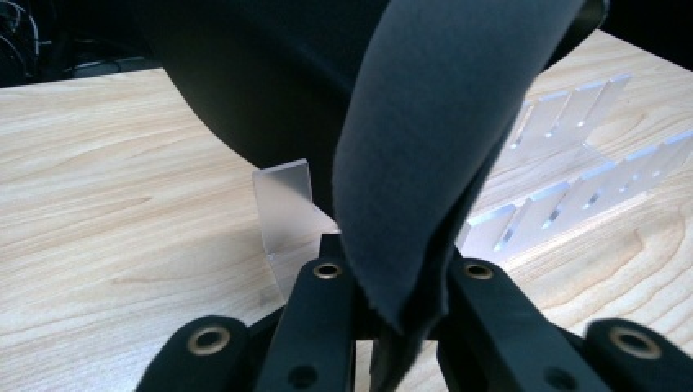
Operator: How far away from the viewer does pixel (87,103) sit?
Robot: Roughly 294 millimeters.
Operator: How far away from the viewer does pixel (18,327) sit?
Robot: Roughly 171 millimeters.
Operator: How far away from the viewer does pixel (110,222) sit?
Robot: Roughly 216 millimeters.
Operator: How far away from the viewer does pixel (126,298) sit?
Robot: Roughly 185 millimeters.
